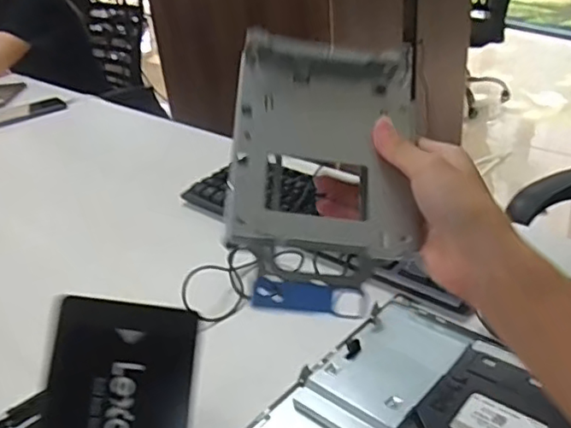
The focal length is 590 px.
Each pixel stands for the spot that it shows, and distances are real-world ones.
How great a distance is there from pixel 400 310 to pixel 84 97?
0.993 m

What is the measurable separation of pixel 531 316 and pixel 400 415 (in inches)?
6.59

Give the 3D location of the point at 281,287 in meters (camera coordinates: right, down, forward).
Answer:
(-0.002, 0.051, 0.399)

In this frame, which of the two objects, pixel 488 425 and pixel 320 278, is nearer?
pixel 320 278

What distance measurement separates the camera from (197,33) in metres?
2.246

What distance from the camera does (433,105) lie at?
2.472 metres

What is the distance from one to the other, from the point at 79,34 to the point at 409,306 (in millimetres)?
1621

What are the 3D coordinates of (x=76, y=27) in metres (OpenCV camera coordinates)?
(-0.635, -0.562, 1.861)

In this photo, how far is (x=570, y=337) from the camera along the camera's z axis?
333 millimetres

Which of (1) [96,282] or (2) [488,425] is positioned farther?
(1) [96,282]

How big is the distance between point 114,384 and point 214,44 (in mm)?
2059

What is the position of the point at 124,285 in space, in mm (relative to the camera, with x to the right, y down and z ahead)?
(-193, 88, 709)

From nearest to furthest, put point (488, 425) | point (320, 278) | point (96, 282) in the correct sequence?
point (320, 278) → point (488, 425) → point (96, 282)

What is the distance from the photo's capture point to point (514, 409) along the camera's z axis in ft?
1.508

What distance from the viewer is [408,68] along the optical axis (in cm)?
231.2

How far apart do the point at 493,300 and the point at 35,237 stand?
693mm

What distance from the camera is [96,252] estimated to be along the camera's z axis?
31.81 inches

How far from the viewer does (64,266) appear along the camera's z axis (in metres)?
0.796

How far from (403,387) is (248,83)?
278 mm

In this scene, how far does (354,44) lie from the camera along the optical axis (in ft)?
6.388

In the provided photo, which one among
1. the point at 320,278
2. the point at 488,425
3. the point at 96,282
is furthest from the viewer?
the point at 96,282

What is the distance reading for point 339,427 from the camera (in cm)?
47.8
